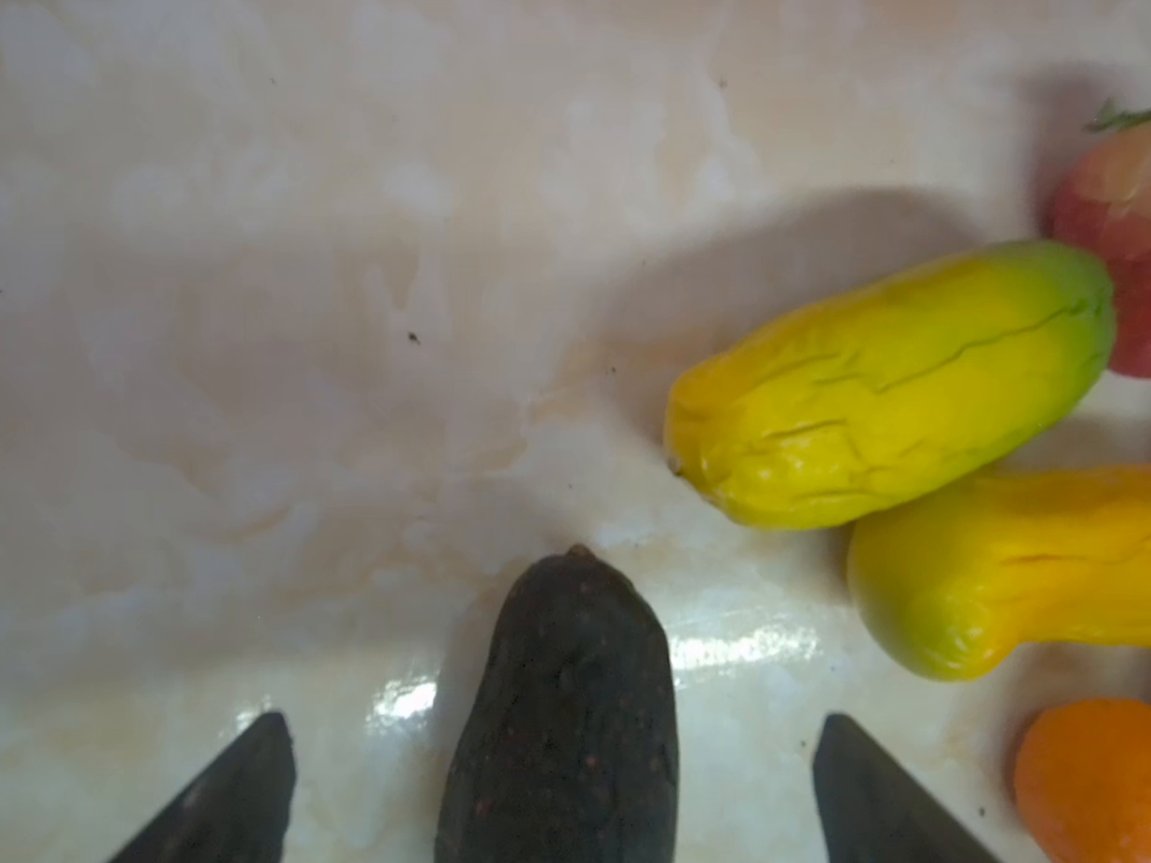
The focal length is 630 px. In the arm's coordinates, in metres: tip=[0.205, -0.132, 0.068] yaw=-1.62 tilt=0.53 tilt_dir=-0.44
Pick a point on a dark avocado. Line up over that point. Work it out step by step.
Dark avocado: at (559, 810)
Spot straight below the gripper: (506, 659)
Error right in the picture ~ 0.007 m
Error up in the picture ~ -0.021 m
Picture right, in the arm's axes = (cos(yaw), sin(yaw)) = (cos(-1.62), sin(-1.62)) = (-0.049, -0.999)
Picture up, in the arm's axes = (-sin(yaw), cos(yaw)) = (0.999, -0.049)
Move = error right * picture right + error up * picture up = 0.007 * (-0.049, -0.999) + (-0.021) * (0.999, -0.049) = (-0.021, -0.006) m
Target = tip + move = (0.205, -0.132) + (-0.021, -0.006) = (0.184, -0.138) m
Length of the move = sqrt((-0.021)**2 + (-0.006)**2) = 0.022 m
Lined up to begin with (within 0.02 m)? 0.022 >= 0.02, so no
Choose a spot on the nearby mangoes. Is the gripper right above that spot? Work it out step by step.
Nearby mangoes: at (885, 386)
Spot straight below the gripper: (506, 659)
Error right in the picture ~ 0.071 m
Error up in the picture ~ 0.052 m
Picture right, in the arm's axes = (cos(yaw), sin(yaw)) = (cos(-1.62), sin(-1.62)) = (-0.049, -0.999)
Picture up, in the arm's axes = (-sin(yaw), cos(yaw)) = (0.999, -0.049)
Move = error right * picture right + error up * picture up = 0.071 * (-0.049, -0.999) + 0.052 * (0.999, -0.049) = (0.048, -0.073) m
Target = tip + move = (0.205, -0.132) + (0.048, -0.073) = (0.253, -0.205) m
Length of the move = sqrt(0.048**2 + (-0.073)**2) = 0.087 m
Lined up (within 0.02 m)? 0.087 >= 0.02, so no
